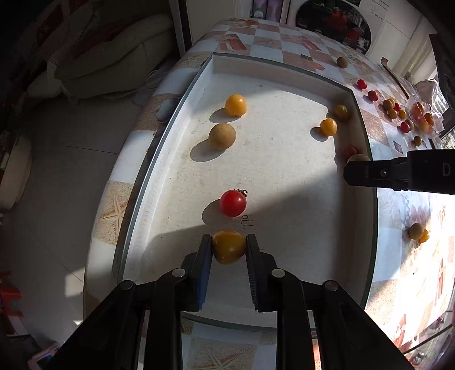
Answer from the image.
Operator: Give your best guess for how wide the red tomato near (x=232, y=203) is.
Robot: Roughly 0.022 m.
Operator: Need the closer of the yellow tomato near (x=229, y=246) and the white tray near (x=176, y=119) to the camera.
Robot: The yellow tomato.
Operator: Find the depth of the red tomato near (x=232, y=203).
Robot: Roughly 0.137 m.
